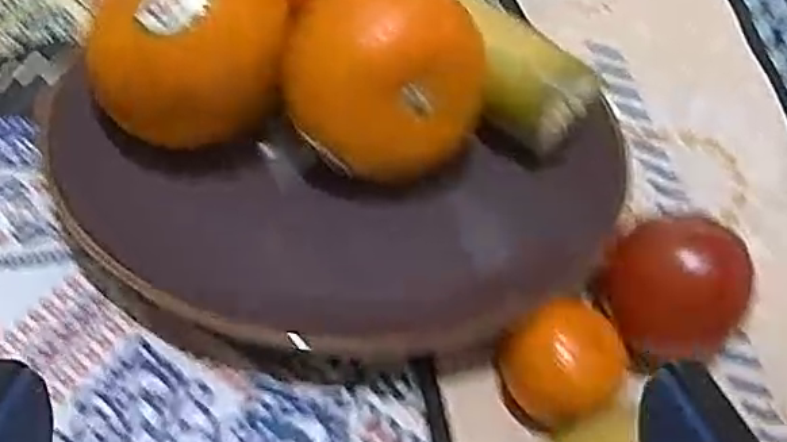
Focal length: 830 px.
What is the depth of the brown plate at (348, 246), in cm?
24.0
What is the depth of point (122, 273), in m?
0.21
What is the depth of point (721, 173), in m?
0.28
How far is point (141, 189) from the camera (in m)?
0.25
